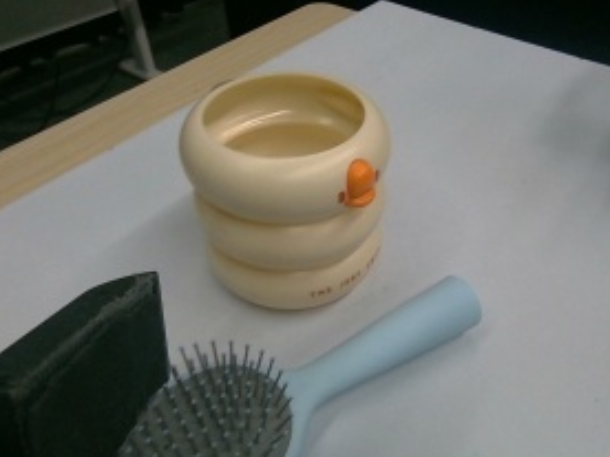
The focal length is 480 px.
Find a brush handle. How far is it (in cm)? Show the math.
Pixel: (443, 312)
Endpoints: (294, 400), (473, 294)
Span in the image = √((473 - 294)² + (400 - 294)²) = 208 px
Real span ≈ 10.6 cm
Distance from the camera = focal length · real span / span in the image = 480 · 10.6 / 208 = 24.5 cm
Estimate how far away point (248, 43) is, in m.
0.548
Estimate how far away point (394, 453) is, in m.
0.223
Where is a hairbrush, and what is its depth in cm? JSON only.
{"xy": [211, 451], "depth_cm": 19.3}
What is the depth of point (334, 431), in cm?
22.9
